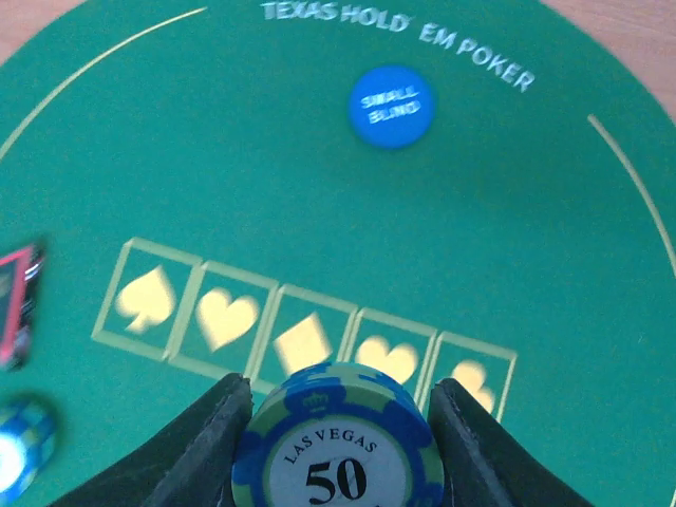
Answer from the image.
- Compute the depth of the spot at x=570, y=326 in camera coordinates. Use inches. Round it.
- 9 inches
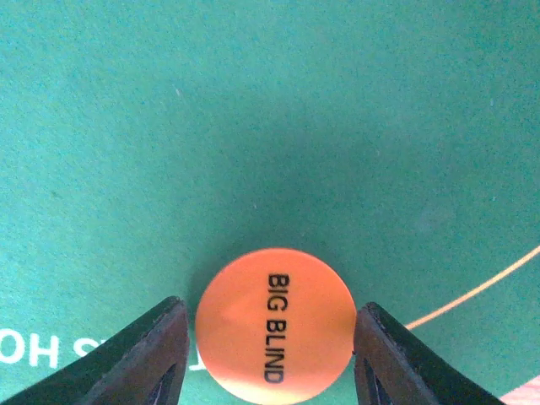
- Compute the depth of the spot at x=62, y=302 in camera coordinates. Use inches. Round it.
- 4 inches
